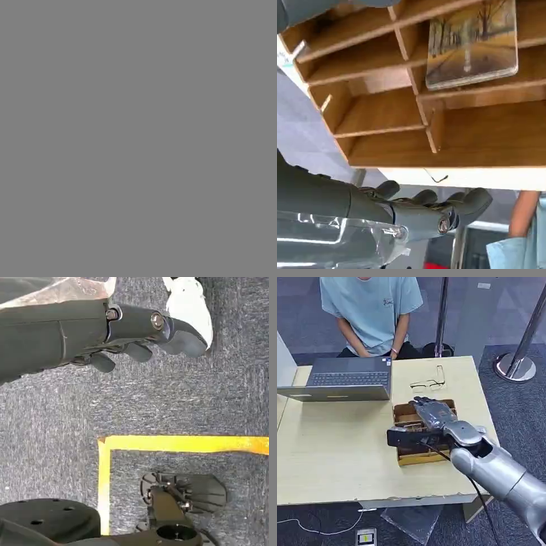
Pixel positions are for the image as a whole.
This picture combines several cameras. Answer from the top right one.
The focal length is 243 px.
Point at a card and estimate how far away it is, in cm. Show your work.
Location: (471, 45)
Endpoints: (428, 51), (516, 35)
Size in the image = √((516 - 428)² + (51 - 35)²) = 89 px
Physical size ≈ 5.6 cm
Depth = focal length · physical size / size in the image = 243 · 5.6 / 89 = 15.3 cm
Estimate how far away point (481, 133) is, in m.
0.204
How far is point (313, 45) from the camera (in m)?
0.207
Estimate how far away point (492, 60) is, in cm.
13.7
